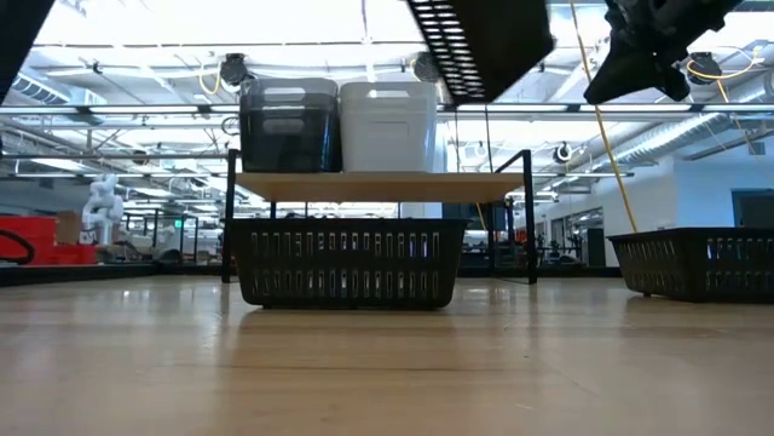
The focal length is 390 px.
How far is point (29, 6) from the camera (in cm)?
38.7
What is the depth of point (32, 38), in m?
0.399
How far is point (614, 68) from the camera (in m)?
0.467
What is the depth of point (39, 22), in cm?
40.0
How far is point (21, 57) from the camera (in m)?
0.397
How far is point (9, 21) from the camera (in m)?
0.375
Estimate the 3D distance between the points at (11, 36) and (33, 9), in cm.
3.5
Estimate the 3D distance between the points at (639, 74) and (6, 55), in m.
0.681
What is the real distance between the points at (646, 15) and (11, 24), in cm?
62.9
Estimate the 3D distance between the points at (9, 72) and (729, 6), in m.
0.754
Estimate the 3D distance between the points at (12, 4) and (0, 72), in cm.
6.5
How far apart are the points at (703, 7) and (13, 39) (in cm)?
70.7
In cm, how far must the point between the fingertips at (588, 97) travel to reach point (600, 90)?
1.8
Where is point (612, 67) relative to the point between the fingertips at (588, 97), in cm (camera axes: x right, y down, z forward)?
1.4, -2.7, -3.0
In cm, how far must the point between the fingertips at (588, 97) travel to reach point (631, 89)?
4.8
